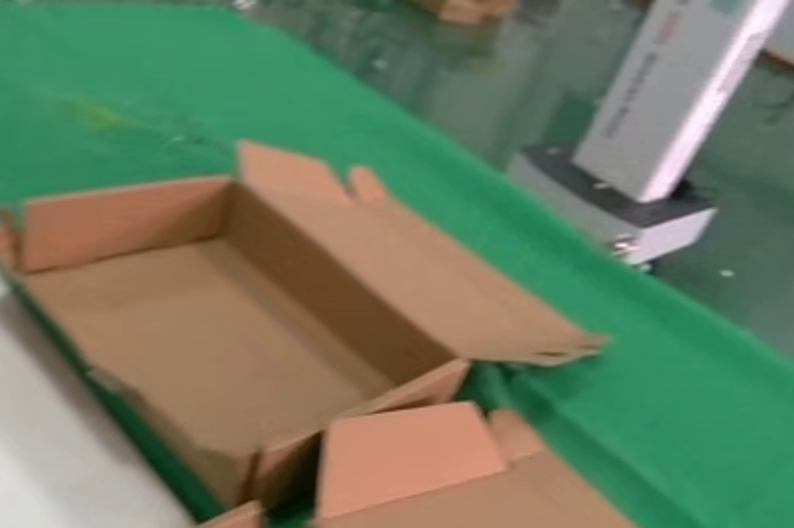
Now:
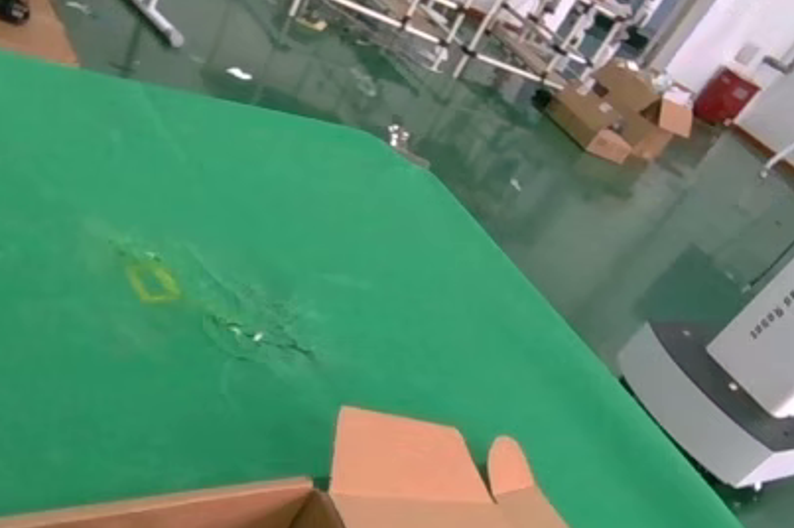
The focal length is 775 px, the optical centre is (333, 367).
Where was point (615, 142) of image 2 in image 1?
[466, 5]
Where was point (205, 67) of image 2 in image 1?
hidden
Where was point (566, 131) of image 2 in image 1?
[419, 5]
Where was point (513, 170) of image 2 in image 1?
[379, 55]
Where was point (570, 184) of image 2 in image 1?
[435, 56]
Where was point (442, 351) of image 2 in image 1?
[309, 134]
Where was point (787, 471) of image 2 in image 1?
[666, 247]
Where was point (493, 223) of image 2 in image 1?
hidden
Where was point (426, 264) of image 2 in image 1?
[287, 86]
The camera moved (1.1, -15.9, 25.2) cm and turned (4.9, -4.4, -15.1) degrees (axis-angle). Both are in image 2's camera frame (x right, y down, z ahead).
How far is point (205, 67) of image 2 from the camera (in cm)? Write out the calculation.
Match in image 1: hidden, so can't triangulate
Estimated depth ≈ 313.0 cm
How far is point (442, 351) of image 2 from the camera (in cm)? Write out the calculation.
Match in image 1: (309, 134)
Lens distortion: small
With the camera's turn undone = (309, 134) rotated by (-4.9, 4.4, 15.1) degrees = (420, 213)
Disparity in y = 213 - 351 = -138 px
Pixels from centre = 213 - 367 = -154 px
Depth = (focal length * move down - pixels from centre * move ahead) / disparity = (775 * (-15.9) - (-154) * 25.2) / (-138) = (-12322.5 - (-3880.8)) / (-138) = -8441.7 / (-138) = 61.2 cm
